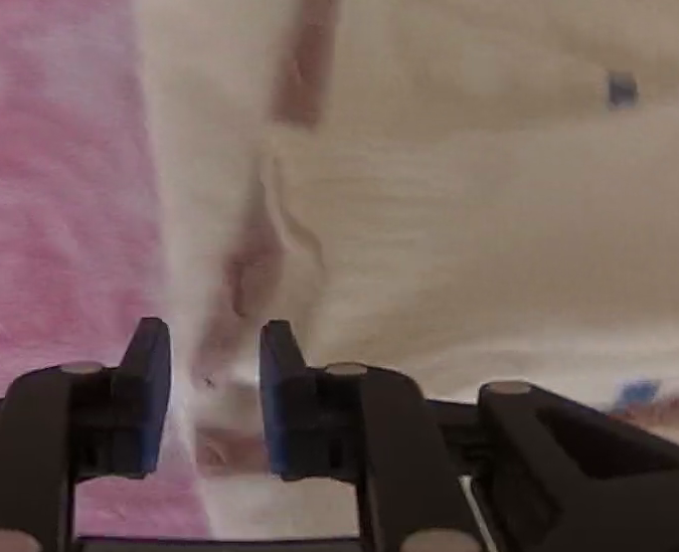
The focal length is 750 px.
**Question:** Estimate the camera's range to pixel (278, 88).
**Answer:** 22.6 cm

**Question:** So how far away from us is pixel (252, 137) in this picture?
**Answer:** 22.4 cm

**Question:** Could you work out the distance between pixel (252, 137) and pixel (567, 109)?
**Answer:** 13.3 cm

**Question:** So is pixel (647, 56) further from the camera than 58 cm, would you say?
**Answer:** no

